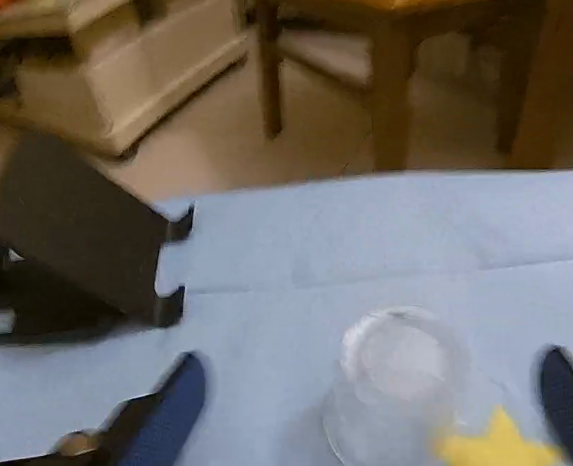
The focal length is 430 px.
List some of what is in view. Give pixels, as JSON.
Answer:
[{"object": "clear plastic cup", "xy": [391, 392]}]

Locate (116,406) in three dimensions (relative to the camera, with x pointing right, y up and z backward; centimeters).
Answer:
(-7.4, -7.0, -16.0)

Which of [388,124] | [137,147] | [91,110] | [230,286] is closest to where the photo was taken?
[230,286]

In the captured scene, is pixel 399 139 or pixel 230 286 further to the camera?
pixel 399 139

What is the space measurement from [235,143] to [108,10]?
1.618 ft

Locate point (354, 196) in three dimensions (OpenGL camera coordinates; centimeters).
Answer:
(3.5, 1.9, -21.7)

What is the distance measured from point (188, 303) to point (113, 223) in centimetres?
5.2

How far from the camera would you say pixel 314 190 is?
0.738ft

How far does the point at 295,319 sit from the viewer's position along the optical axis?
17.5cm

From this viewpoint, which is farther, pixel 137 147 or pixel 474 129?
pixel 137 147

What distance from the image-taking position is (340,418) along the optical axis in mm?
143

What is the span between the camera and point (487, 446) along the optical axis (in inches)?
4.95

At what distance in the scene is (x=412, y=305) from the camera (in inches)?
6.69

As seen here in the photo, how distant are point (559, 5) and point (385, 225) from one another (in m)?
0.62

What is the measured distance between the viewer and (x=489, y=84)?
112.5 cm

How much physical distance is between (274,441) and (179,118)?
1151 mm

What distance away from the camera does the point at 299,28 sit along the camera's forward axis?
1.51 meters

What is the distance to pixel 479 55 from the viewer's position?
48.96 inches
